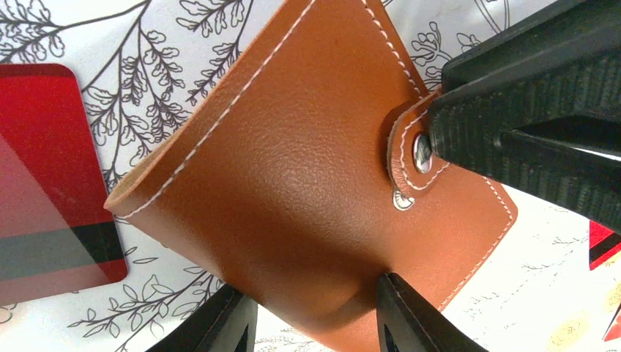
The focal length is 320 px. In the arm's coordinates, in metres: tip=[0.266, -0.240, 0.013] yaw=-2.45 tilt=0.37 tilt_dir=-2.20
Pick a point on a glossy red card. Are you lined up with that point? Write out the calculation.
Glossy red card: pixel (61, 252)
Spot straight below the gripper: (317, 289)
Offset right in the picture: about -0.063 m
Offset up in the picture: about 0.023 m
Picture right, in the arm's axes = (cos(yaw), sin(yaw)) = (cos(-2.45), sin(-2.45)) = (-0.770, -0.638)
Picture up, in the arm's axes = (-sin(yaw), cos(yaw)) = (0.638, -0.770)
Move = offset right * picture right + offset up * picture up = -0.063 * (-0.770, -0.638) + 0.023 * (0.638, -0.770) = (0.063, 0.022) m
Goal = tip + move = (0.266, -0.240) + (0.063, 0.022) = (0.329, -0.218) m
Distance to move = sqrt(0.063^2 + 0.022^2) = 0.067 m
Lined up (within 0.02 m)? 0.067 >= 0.02, so no
